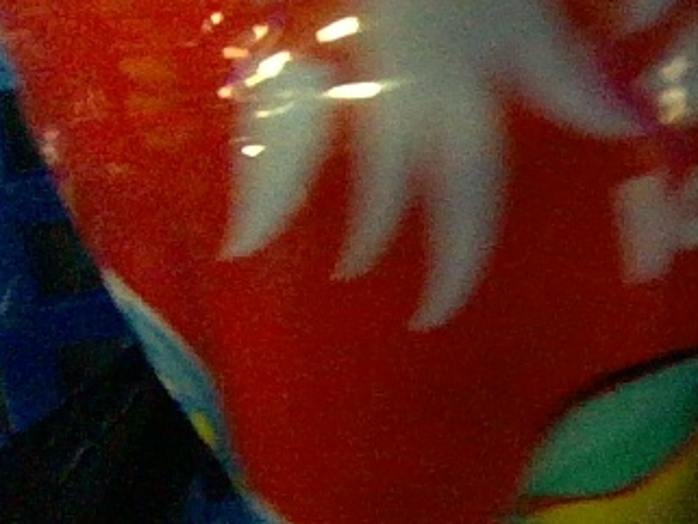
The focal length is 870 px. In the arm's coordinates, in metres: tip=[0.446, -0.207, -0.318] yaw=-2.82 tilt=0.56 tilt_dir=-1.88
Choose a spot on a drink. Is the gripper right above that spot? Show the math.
Drink: pixel (433, 53)
Spot straight below the gripper: (544, 343)
Error right in the image ~ -0.023 m
Error up in the image ~ 0.032 m
Image right, in the arm's axes = (cos(yaw), sin(yaw)) = (cos(-2.82), sin(-2.82)) = (-0.949, -0.316)
Image up, in the arm's axes = (-sin(yaw), cos(yaw)) = (0.316, -0.949)
Move = error right * image right + error up * image up = -0.023 * (-0.949, -0.316) + 0.032 * (0.316, -0.949) = (0.032, -0.023) m
New position = tip + move = (0.446, -0.207) + (0.032, -0.023) = (0.478, -0.230) m
Distance to move = sqrt(0.032**2 + (-0.023)**2) = 0.039 m
Lined up (within 0.02 m)? 0.039 >= 0.02, so no
